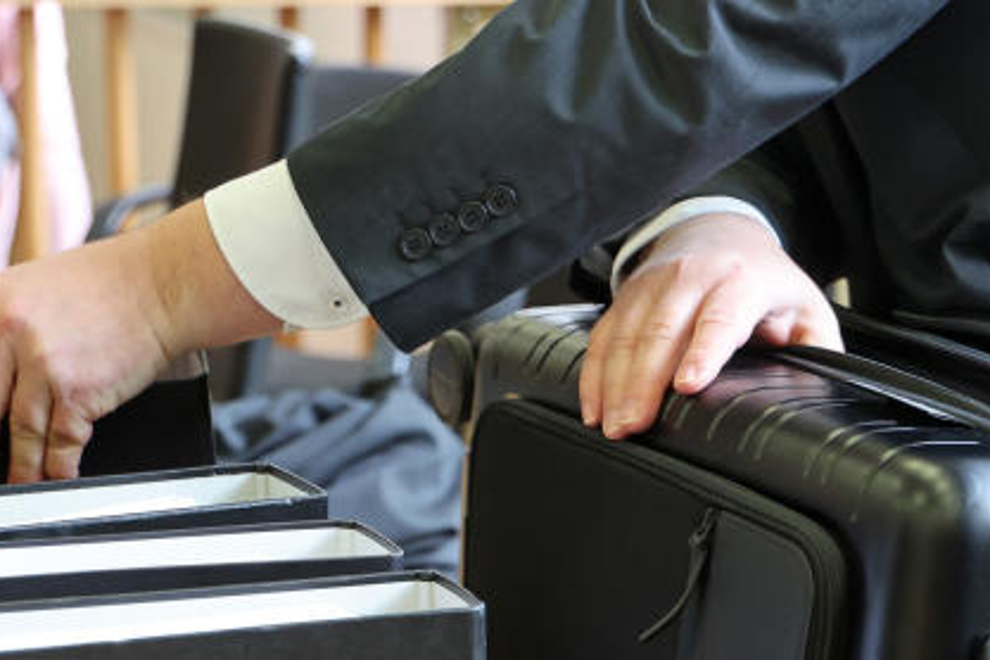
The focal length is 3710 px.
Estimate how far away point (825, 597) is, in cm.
167.1
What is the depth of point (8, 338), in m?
1.864
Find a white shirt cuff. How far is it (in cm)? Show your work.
Pixel: (281, 250)
Opposite edges: (229, 181), (335, 324)
Apparent size = sqrt((335 - 229)^2 + (324 - 181)^2) = 178 px
True size: about 8.9 cm
Distance from the camera = focal length * true size / apparent size = 3710 * 8.9 / 178 = 185.5 cm
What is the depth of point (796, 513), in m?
1.702
